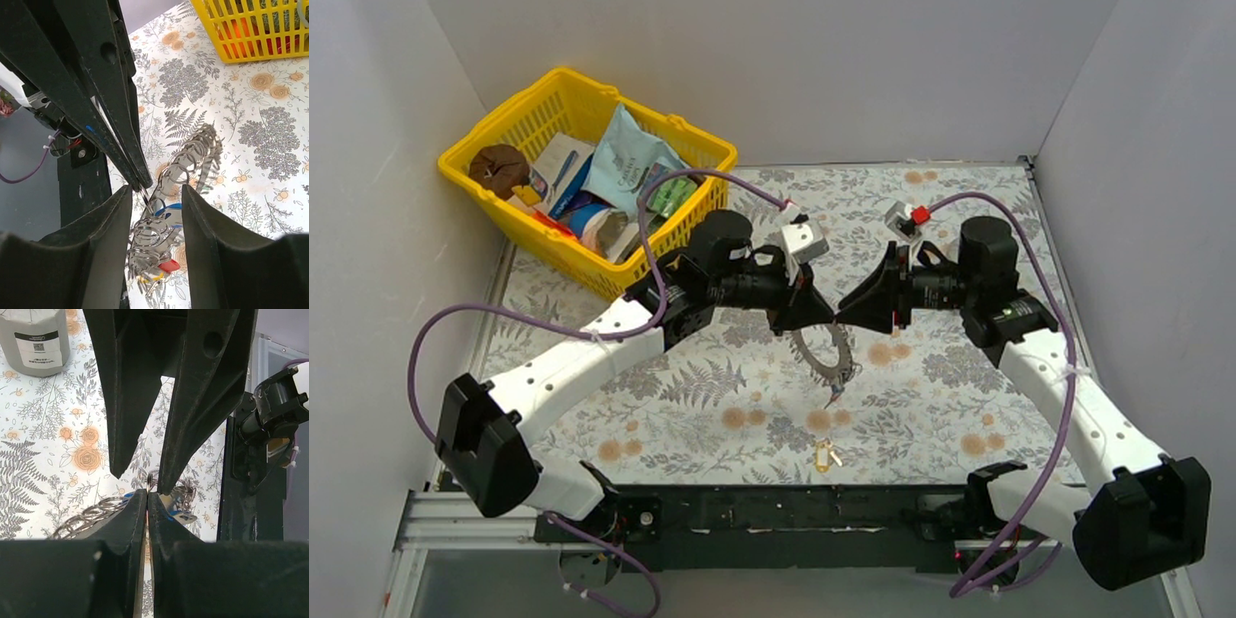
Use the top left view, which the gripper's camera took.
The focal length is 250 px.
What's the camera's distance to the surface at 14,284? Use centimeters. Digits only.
3.4
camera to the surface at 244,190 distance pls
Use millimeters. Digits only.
377
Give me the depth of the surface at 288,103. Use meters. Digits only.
0.409
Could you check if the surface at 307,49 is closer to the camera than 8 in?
No.
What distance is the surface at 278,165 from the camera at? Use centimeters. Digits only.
37.1
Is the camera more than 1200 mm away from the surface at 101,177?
No.
